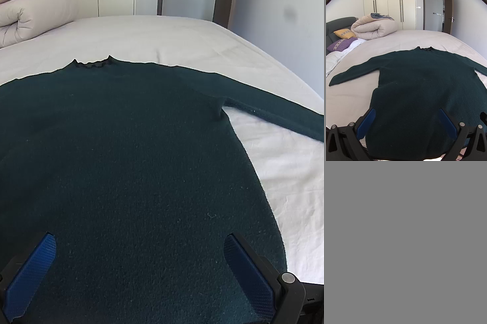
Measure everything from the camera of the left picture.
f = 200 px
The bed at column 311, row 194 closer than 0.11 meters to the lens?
No.
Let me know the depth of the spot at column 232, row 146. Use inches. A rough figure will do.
12 inches.
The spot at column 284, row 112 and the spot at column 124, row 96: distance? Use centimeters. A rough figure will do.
36 centimeters.
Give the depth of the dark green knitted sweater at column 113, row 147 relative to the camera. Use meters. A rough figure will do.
0.28 meters.
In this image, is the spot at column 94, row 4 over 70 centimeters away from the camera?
Yes.
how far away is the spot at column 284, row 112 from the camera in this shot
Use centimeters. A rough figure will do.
42 centimeters.
